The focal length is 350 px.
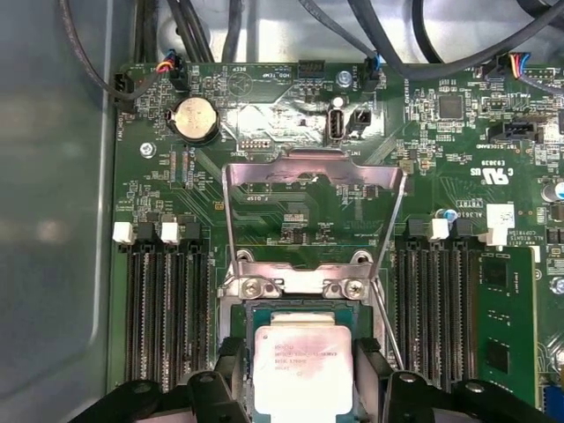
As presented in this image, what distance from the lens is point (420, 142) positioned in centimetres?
16.8

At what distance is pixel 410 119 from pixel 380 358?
4.33 inches

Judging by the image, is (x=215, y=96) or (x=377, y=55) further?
(x=215, y=96)

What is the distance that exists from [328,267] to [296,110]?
0.076 metres

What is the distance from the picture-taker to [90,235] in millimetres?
152

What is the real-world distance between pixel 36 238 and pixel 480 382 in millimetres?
153

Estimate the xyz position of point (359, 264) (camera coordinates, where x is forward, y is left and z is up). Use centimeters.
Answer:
(16.2, -3.7, -2.3)

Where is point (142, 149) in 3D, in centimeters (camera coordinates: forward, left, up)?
(16.7, 6.6, 3.2)

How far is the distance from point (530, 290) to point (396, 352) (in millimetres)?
61

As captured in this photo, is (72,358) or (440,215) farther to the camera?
(440,215)

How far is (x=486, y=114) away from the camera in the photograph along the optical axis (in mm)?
168

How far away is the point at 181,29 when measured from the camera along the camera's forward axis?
18.2cm

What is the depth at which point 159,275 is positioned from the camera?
0.528 ft

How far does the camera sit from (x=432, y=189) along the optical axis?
0.544ft

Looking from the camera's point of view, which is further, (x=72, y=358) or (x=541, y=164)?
(x=541, y=164)

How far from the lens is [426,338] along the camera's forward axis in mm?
159

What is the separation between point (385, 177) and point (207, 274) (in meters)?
0.095

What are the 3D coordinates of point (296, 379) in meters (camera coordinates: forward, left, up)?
(0.153, -0.007, -0.072)

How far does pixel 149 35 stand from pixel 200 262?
12.6 cm

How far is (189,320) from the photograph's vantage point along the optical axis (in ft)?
0.527

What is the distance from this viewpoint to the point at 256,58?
0.186 meters
